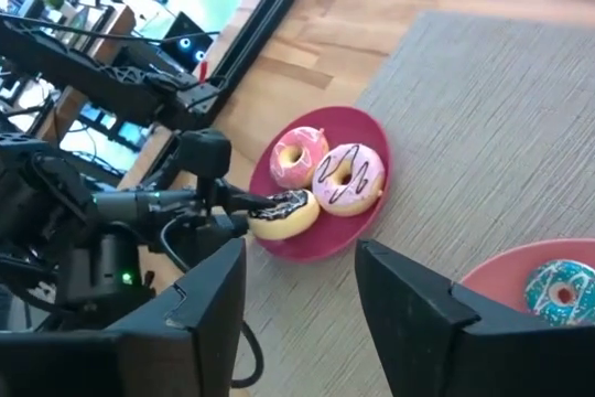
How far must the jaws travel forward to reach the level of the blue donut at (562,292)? 4.2 inches
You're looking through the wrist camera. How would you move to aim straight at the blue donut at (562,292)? right by 7.2 inches, then down by 3.5 inches
